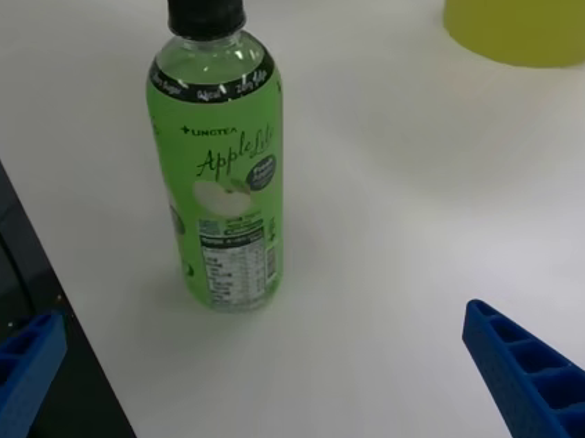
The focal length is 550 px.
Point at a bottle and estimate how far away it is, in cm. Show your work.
Position in the image: (219, 173)
Opposite edges: (154, 134), (282, 134)
Size in pixels = 282 − 154 = 128 px
Actual size ≈ 6.0 cm
Distance = focal length × actual size / size in pixels = 550 × 6.0 / 128 = 25.8 cm
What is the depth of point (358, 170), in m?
0.42
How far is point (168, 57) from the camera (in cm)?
23.0
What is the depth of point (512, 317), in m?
0.32
